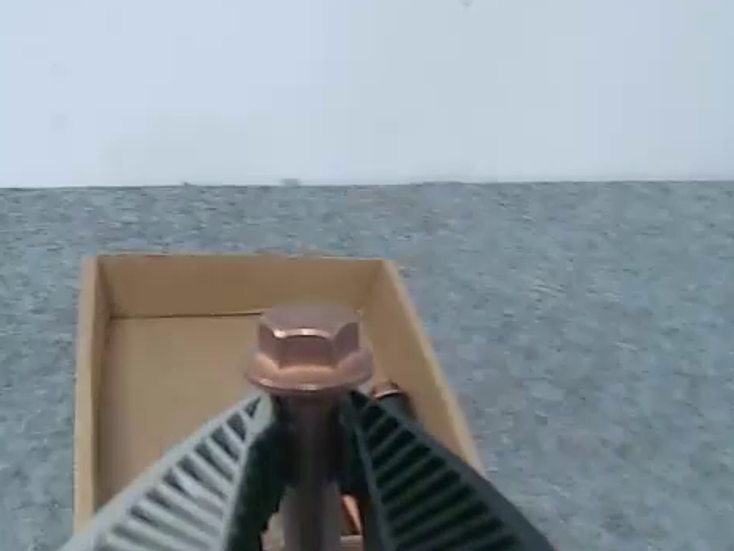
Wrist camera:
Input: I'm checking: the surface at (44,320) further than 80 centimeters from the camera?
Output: No.
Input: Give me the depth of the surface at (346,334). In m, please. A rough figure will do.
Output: Looks like 0.11 meters.
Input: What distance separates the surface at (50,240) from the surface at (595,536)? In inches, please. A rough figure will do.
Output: About 12 inches.
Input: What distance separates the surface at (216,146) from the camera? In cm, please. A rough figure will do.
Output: 44 centimeters, roughly.
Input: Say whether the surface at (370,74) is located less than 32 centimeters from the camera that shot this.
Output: No.
